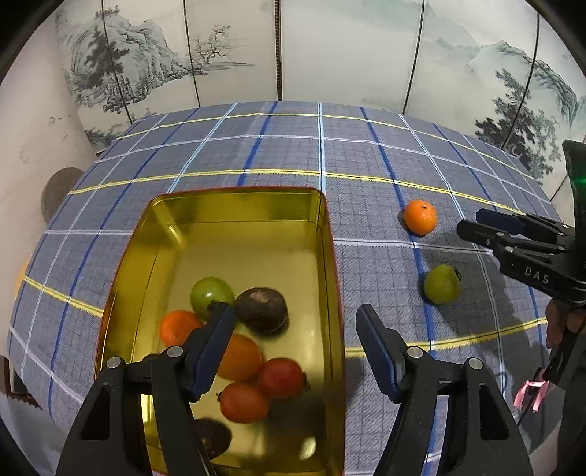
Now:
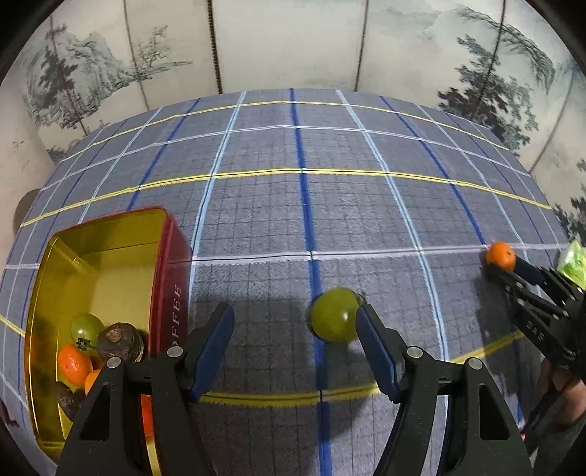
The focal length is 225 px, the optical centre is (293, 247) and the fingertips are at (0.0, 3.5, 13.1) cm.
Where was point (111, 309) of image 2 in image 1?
[235, 277]
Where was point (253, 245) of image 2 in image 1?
[372, 233]
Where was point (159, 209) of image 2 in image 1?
[310, 189]
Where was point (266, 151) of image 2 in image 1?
[362, 161]
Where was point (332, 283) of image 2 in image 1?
[429, 266]
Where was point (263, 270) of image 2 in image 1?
[384, 252]
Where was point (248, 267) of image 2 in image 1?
[372, 249]
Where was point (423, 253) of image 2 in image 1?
[480, 253]
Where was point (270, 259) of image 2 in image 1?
[387, 244]
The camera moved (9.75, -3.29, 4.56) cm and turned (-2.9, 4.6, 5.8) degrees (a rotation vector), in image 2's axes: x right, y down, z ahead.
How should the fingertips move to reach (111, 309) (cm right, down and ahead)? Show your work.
Match in image 1: (235, 277)
Lens distortion: too large to triangulate
Depth ≈ 14.8 cm
Right of the camera ≈ -16.5 cm
Down from the camera ≈ 5.6 cm
Offset = (right, down, depth) − fingertips = (-16.5, 5.6, 14.8) − (0.0, 3.5, 13.1) = (-16.5, 2.1, 1.7) cm
Would the fingertips close on that exact spot? no
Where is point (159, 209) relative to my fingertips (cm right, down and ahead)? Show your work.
Match in image 1: (310, 189)
Lens distortion: too large to triangulate
Depth ≈ 14.6 cm
Right of the camera ≈ -10.1 cm
Down from the camera ≈ -2.9 cm
Offset = (right, down, depth) − fingertips = (-10.1, -2.9, 14.6) − (0.0, 3.5, 13.1) = (-10.1, -6.4, 1.5) cm
Would the fingertips close on that exact spot? no
